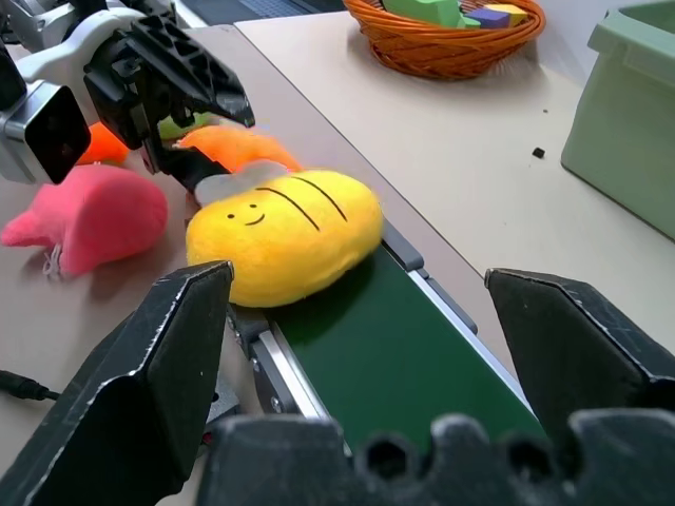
Q1. For this image, is the camera closer to the toy at (286, 233) or not, when compared with point (426, 235)? Write 1 for yes and 0 for no.
A1. 1

Q2. distance from the toy at (286, 233) to point (96, 240)?
A2. roughly 5.6 in

Q3. Let me know whether point (569, 368) is farther from the camera than 5 in. Write 1 for yes and 0 for no.
A3. 0

Q4. Tell me which of point (286, 283) and point (536, 276) sits nearer to the lens.
A4. Going with point (536, 276).

Q5. Which is at a greater distance from the camera, point (96, 240) or point (21, 420)?
A5. It would be point (96, 240).

Q6. I'd like the distance from the camera to point (137, 90).
A6. Its depth is about 8.0 in.

